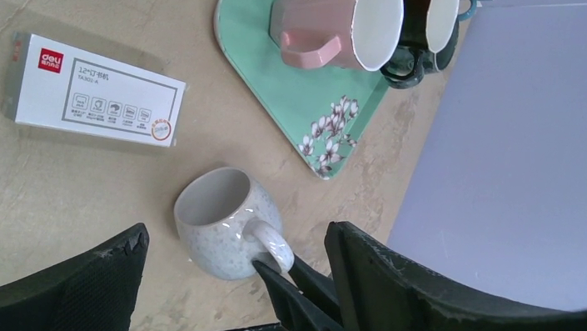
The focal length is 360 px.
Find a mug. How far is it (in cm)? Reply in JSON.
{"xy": [226, 233], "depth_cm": 30.3}
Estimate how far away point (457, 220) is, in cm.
74.5
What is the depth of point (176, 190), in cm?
35.5
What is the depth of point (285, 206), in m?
0.49
